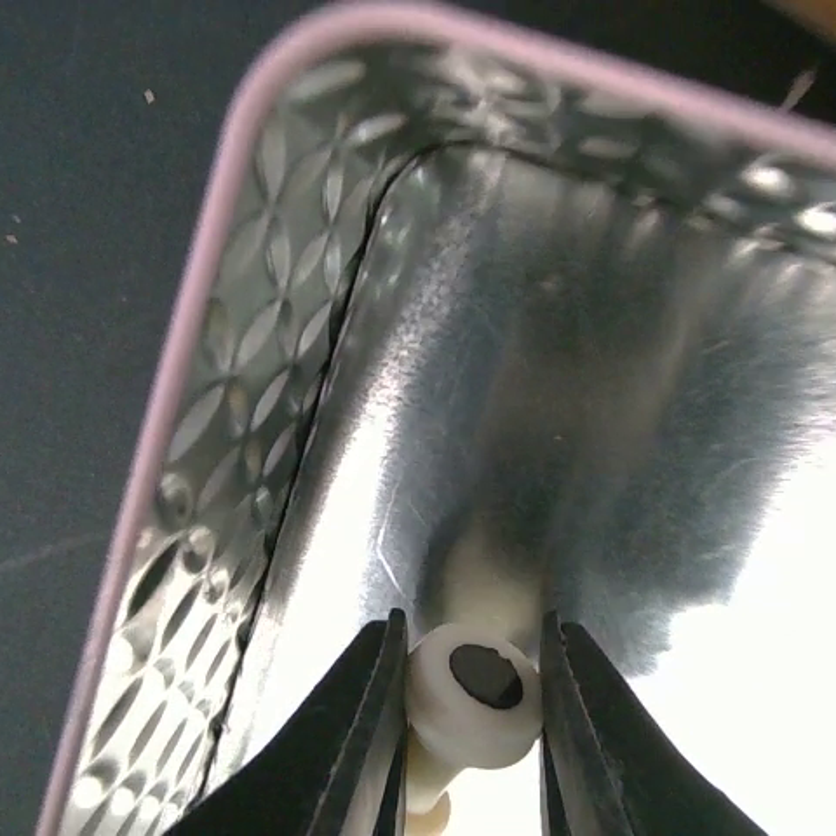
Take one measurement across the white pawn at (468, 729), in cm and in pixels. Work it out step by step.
Real size: about 1.6 cm
Endpoints: (411, 729), (540, 729)
Apparent size = 540 - 411 = 129 px
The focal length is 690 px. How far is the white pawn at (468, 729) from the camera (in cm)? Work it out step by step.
Distance from the camera = focal length * real size / apparent size = 690 * 1.6 / 129 = 8.6 cm
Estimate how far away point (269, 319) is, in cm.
7.7
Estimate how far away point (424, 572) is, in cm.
10.8
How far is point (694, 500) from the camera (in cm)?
10.1
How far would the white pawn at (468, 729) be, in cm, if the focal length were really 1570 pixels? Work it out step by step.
Distance from the camera = focal length * real size / apparent size = 1570 * 1.6 / 129 = 19.5 cm
